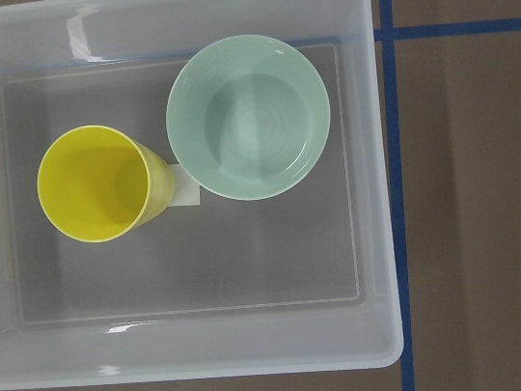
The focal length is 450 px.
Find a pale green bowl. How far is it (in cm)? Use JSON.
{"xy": [249, 116], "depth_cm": 36.6}
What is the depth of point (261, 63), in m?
0.351
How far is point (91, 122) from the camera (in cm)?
37.9
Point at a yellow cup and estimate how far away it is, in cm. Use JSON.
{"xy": [96, 184], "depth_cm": 35.1}
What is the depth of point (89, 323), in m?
0.377
